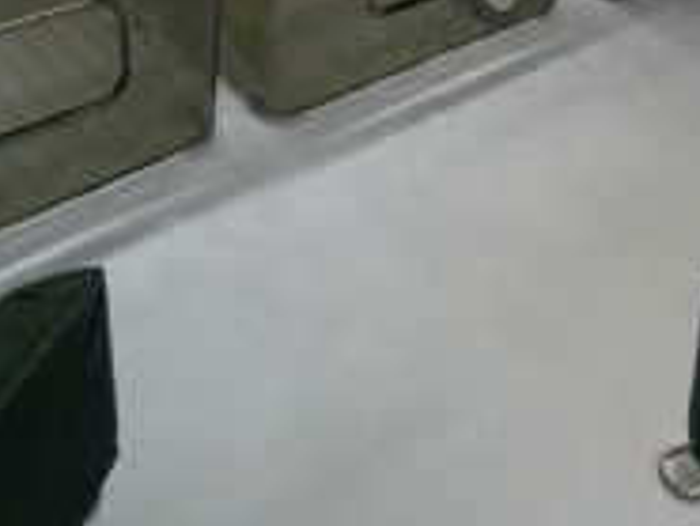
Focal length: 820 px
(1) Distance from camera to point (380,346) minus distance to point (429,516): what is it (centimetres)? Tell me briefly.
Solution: Along the viewing axis, point (380,346) lies beyond point (429,516) by 2.9cm.
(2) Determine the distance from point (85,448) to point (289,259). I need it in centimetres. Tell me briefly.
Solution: As the crow flies, point (85,448) to point (289,259) is 14.7cm.
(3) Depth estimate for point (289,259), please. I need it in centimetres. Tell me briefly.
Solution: Point (289,259) has a depth from the camera of 23.2cm.
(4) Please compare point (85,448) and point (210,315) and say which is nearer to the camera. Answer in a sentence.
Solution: When point (85,448) and point (210,315) are compared by distance to the camera, the closer is point (85,448).
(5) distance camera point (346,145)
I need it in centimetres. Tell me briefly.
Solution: The estimated depth of point (346,145) from the camera is 26.7cm.
